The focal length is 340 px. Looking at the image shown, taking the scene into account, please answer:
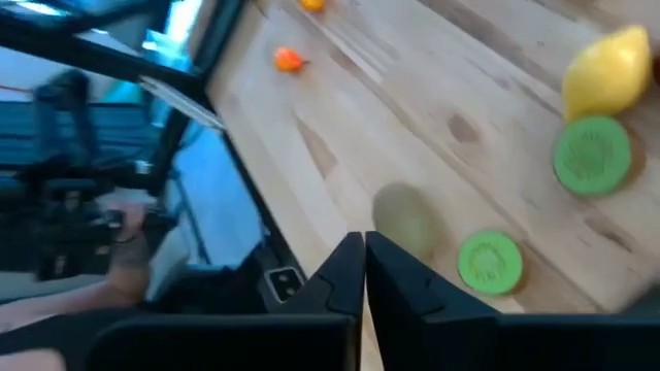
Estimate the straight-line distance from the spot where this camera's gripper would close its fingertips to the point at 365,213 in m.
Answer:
0.253

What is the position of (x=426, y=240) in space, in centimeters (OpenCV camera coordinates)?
(7.8, 4.8, 29.3)

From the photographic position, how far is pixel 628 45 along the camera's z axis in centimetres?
20.1

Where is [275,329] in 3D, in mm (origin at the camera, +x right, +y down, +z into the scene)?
(-6, 15, 35)

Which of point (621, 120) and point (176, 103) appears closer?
point (621, 120)

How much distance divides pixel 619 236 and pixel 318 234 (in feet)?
0.924

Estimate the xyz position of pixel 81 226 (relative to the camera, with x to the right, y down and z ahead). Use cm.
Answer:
(-41.6, 6.6, 54.4)

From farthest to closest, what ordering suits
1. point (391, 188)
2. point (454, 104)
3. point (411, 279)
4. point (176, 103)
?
1. point (176, 103)
2. point (391, 188)
3. point (454, 104)
4. point (411, 279)

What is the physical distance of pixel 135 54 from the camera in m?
0.544

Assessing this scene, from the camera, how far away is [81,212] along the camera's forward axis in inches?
22.11

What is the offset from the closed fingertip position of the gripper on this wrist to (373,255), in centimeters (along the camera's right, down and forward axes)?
(-0.1, -0.1, -2.2)

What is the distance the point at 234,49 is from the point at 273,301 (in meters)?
0.424

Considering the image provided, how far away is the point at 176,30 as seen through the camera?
719 mm

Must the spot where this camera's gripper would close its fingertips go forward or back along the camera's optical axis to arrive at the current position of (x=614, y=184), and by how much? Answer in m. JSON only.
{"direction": "forward", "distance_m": 0.091}

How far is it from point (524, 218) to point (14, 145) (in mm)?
2891

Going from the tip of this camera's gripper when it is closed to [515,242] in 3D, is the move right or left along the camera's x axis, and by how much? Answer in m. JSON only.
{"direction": "right", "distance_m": 0.129}

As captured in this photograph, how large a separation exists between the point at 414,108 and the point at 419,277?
11.19 inches

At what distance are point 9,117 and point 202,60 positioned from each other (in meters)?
2.559

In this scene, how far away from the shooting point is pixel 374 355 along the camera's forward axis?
36.0 cm

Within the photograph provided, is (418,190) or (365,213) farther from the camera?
(365,213)

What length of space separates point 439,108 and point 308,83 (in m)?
0.193

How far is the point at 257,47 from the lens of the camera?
1.724 ft

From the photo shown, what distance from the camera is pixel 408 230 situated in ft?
0.975

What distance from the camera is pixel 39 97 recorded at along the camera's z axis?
0.709 metres

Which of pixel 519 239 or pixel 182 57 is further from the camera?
pixel 182 57

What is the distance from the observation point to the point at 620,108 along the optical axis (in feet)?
0.694

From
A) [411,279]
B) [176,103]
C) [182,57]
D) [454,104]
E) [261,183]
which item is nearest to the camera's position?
[411,279]
